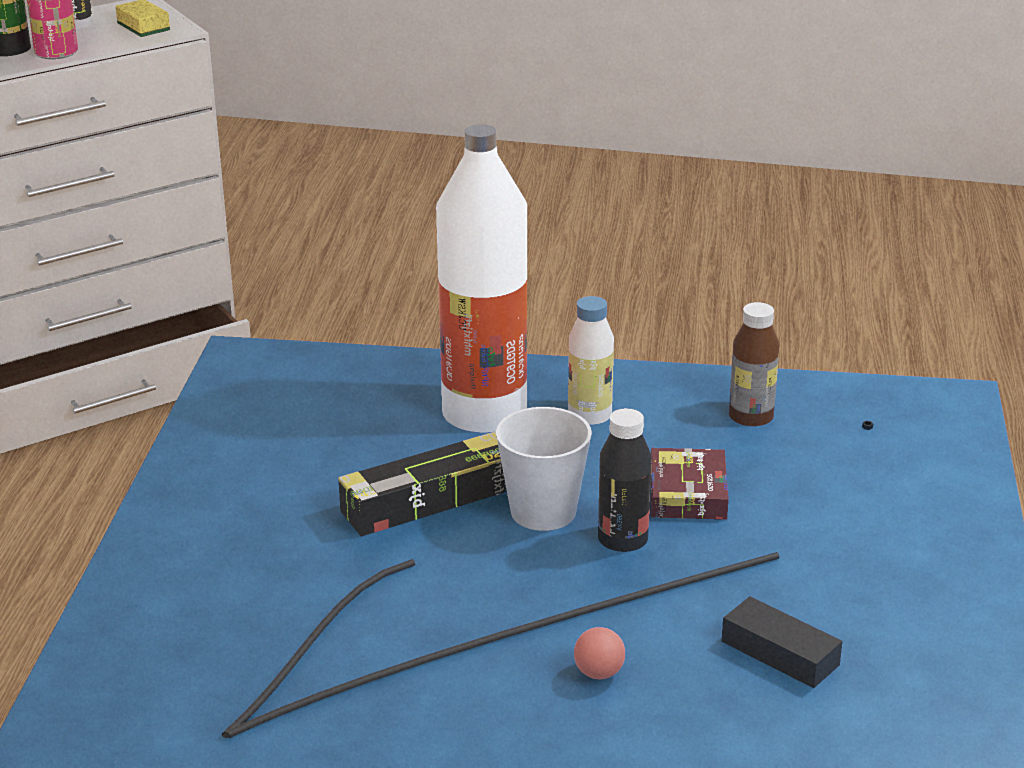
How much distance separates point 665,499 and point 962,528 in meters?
0.278

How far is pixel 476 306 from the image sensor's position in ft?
5.928

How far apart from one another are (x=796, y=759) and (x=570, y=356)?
0.542m

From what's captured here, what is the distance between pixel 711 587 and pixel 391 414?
1.386 feet

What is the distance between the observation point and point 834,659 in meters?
1.552

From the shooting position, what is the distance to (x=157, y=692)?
1.540 metres

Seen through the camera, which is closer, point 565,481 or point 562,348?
point 565,481

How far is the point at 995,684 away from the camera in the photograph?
1.543 metres

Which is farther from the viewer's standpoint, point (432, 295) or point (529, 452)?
point (432, 295)

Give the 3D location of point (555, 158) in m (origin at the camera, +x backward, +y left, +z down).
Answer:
(-4.408, -0.103, -0.536)

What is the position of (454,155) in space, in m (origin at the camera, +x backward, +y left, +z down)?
(-4.426, 0.137, -0.545)

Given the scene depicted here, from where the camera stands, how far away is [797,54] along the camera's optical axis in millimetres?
4225

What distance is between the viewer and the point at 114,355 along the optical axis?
11.808ft

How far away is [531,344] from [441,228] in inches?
73.31

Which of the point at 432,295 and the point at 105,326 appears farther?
the point at 432,295

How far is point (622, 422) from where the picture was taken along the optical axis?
5.414 ft

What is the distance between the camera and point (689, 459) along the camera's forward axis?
179.2cm

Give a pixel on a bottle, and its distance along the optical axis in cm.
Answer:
(754, 367), 185.3 cm
